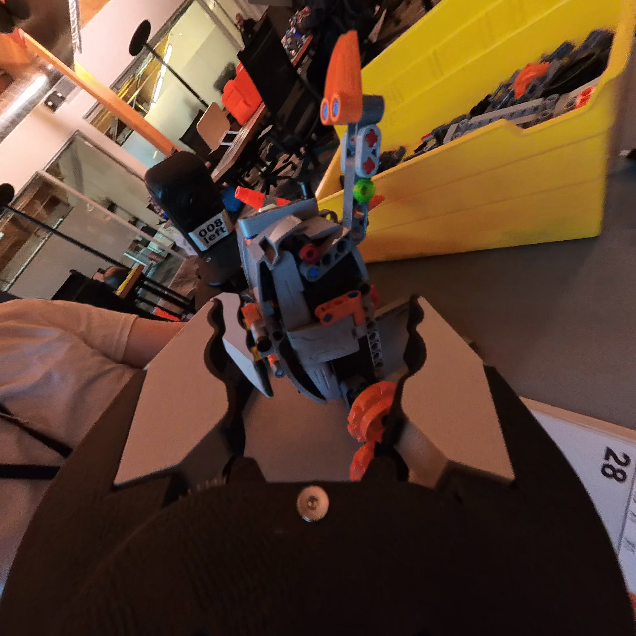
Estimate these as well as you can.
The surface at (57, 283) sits four thousand twenty-nine millimetres from the camera.
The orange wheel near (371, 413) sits one hundred thirty millimetres from the camera.
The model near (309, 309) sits one hundred twenty-seven millimetres from the camera.
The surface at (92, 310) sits four hundred eighty millimetres from the camera.
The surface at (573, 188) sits one hundred thirty-seven millimetres from the camera.
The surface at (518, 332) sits one hundred sixty-seven millimetres from the camera.
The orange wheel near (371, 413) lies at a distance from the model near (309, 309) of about fifty-eight millimetres.
